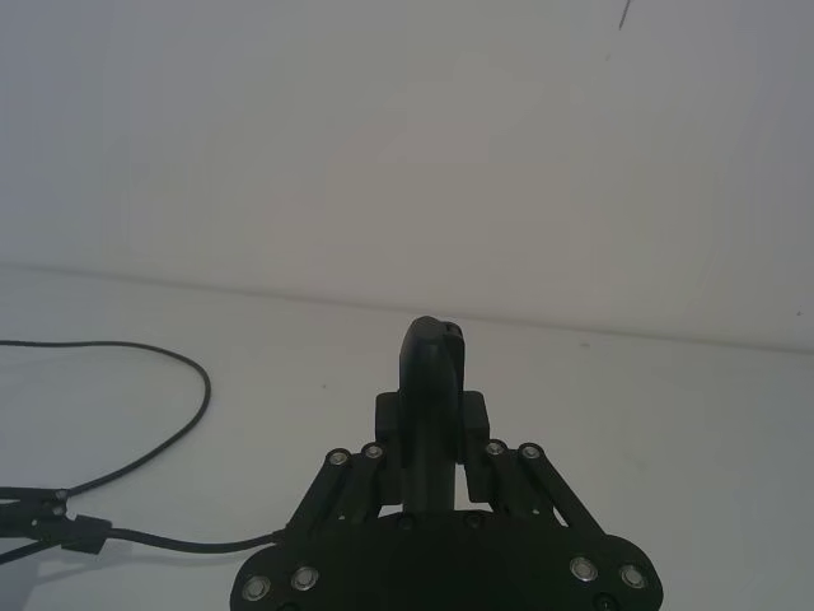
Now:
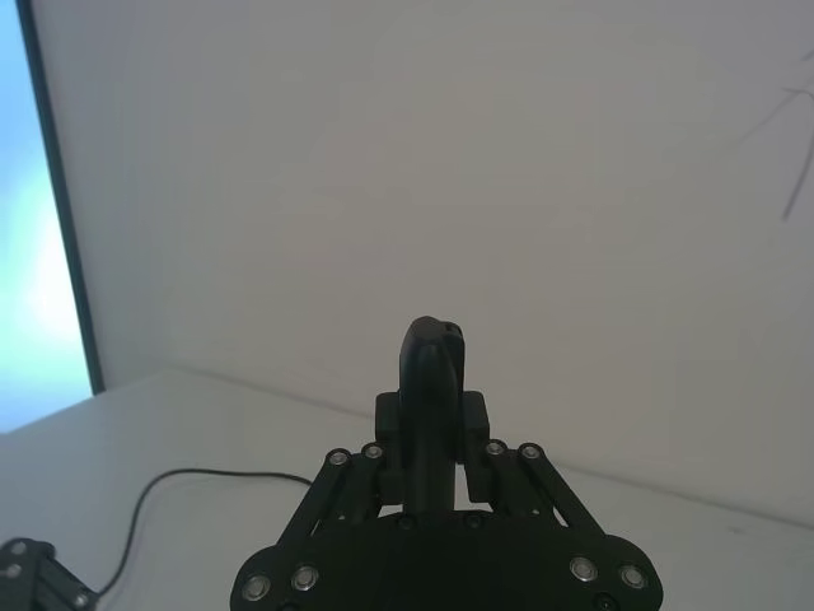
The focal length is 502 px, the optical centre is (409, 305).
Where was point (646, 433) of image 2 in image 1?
[520, 277]
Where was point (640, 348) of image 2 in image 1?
[509, 188]
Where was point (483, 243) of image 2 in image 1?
[346, 85]
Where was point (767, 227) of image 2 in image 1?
[621, 43]
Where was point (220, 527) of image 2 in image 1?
[67, 404]
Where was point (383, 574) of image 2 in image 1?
on the gripper
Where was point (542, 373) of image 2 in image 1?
[417, 227]
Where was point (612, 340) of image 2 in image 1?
[483, 183]
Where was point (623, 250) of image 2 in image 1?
[488, 81]
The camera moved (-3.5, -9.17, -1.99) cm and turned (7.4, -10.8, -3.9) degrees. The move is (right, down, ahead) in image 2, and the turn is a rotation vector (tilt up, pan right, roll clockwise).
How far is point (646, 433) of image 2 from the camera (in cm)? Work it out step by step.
Same point in image 1: (520, 277)
Lens distortion: small
Without the rotation = (520, 277) rotated by (-7.4, 10.8, 3.9) degrees = (625, 354)
Shift in y = 354 − 433 = -79 px
Pixels from centre = 354 − 305 = 49 px
Depth = (focal length × move down − pixels from centre × move ahead) / shift = (502 × (-9.17) − 49 × (-1.99)) / (-79) = (-4603.34 − (-97.51)) / (-79) = -4505.83 / (-79) = 57.0 cm
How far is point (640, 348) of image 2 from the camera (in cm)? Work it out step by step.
Same point in image 1: (509, 188)
Lens distortion: small
Without the rotation = (509, 188) rotated by (-7.4, 10.8, 3.9) degrees = (615, 261)
Shift in y = 261 − 348 = -87 px
Pixels from centre = 261 − 305 = -44 px
Depth = (focal length × move down − pixels from centre × move ahead) / shift = (502 × (-9.17) − (-44) × (-1.99)) / (-87) = (-4603.34 − 87.56) / (-87) = -4690.9 / (-87) = 53.9 cm
